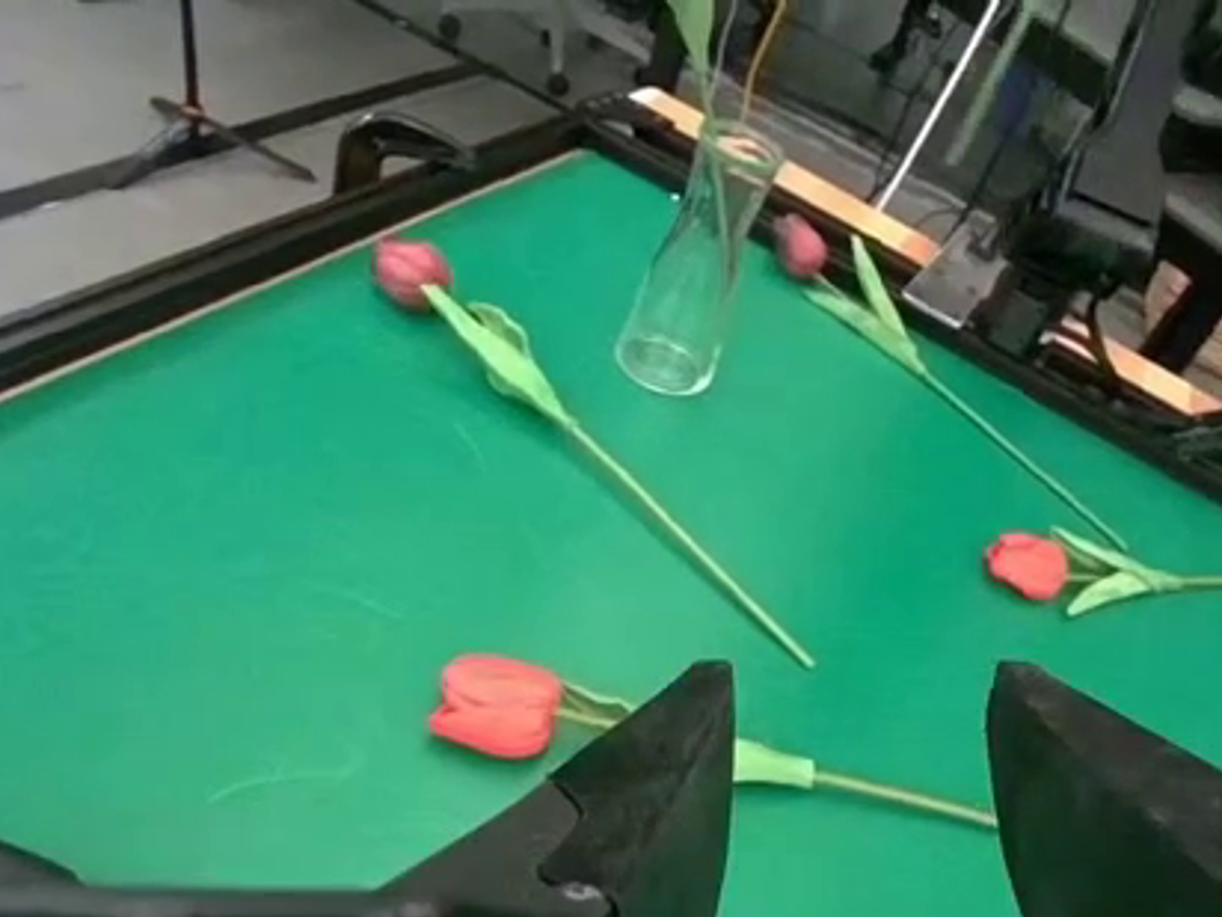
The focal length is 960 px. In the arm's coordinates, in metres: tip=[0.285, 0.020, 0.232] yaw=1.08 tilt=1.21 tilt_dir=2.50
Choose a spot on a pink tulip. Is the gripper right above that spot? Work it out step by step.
Pink tulip: at (496, 707)
Going straight down, the gripper lands: below the image
Offset right in the image ≈ -0.026 m
Offset up in the image ≈ 0.153 m
Image right, in the arm's axes = (cos(yaw), sin(yaw)) = (cos(1.08), sin(1.08)) = (0.471, 0.882)
Image up, in the arm's axes = (-sin(yaw), cos(yaw)) = (-0.882, 0.471)
Move = offset right × image right + offset up × image up = -0.026 × (0.471, 0.882) + 0.153 × (-0.882, 0.471) = (-0.147, 0.049) m
Goal = tip + move = (0.285, 0.020) + (-0.147, 0.049) = (0.138, 0.069) m
Distance to move = √((-0.147)² + 0.049²) = 0.155 m
Lined up (within 0.02 m)? 0.155 ≥ 0.02, so no
